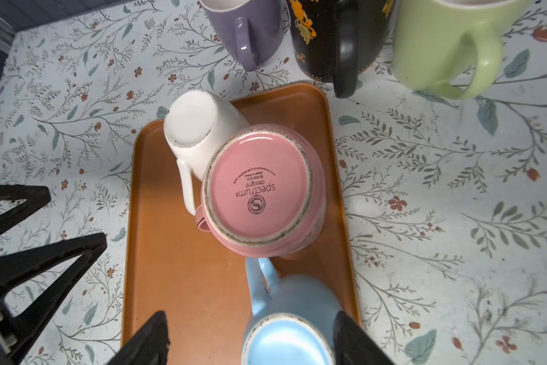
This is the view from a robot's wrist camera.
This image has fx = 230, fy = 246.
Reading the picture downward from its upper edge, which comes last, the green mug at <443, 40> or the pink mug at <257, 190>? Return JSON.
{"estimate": "the pink mug"}
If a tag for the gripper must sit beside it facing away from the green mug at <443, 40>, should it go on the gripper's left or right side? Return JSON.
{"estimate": "left"}
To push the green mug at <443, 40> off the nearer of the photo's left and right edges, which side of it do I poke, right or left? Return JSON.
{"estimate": "left"}
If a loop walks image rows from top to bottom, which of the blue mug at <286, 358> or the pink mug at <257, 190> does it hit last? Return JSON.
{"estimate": "the blue mug"}
